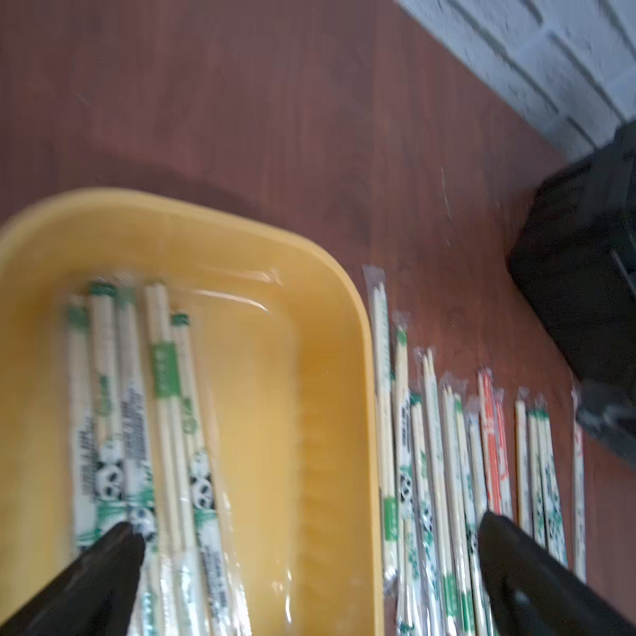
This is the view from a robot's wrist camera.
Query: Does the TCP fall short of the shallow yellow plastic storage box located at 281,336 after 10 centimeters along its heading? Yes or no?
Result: Yes.
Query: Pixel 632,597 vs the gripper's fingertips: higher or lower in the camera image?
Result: Lower.
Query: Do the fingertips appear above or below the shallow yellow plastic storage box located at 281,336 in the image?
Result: Below.
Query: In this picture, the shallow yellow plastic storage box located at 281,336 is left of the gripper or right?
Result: Left.
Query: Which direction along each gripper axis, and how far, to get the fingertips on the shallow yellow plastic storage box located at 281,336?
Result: Left 2.3 centimeters, down 2.5 centimeters, forward 14.1 centimeters.
